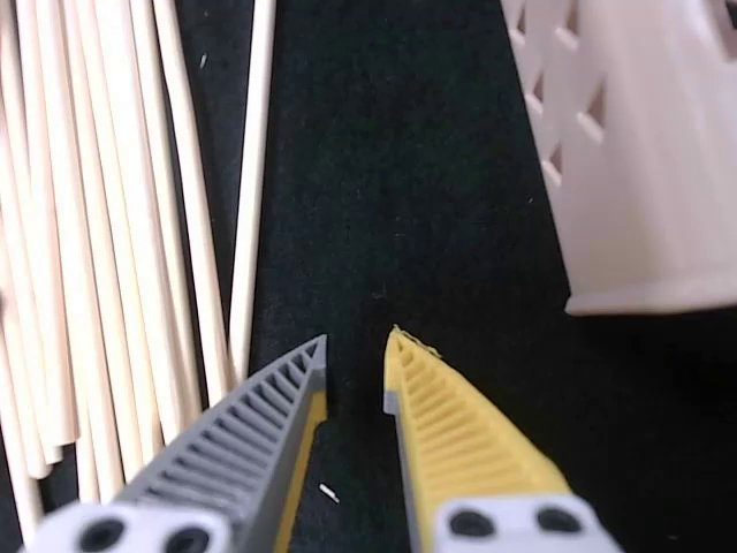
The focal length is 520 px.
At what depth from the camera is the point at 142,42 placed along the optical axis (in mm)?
147

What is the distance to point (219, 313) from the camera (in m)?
0.14

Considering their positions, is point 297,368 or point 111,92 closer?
point 297,368

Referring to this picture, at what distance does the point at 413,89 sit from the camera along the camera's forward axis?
139 mm

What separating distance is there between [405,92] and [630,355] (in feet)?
0.29

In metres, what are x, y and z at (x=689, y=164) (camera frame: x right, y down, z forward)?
(0.044, -0.014, 0.069)

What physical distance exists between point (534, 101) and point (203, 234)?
0.297ft

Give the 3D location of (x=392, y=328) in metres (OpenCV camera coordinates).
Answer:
(0.009, 0.015, 0.135)

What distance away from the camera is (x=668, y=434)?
0.12 meters

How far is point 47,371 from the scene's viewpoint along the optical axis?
0.14 metres

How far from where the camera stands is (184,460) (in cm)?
8.8

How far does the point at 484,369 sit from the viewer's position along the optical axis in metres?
0.13

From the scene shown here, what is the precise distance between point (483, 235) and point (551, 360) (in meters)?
0.04

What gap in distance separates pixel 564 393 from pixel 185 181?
0.11m

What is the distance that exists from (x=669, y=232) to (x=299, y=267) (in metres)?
0.09

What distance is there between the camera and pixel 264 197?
0.467 feet

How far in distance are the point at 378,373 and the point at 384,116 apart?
2.67 inches

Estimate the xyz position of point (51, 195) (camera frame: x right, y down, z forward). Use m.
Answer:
(-0.086, -0.021, 0.149)

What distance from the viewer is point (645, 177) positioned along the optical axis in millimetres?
76
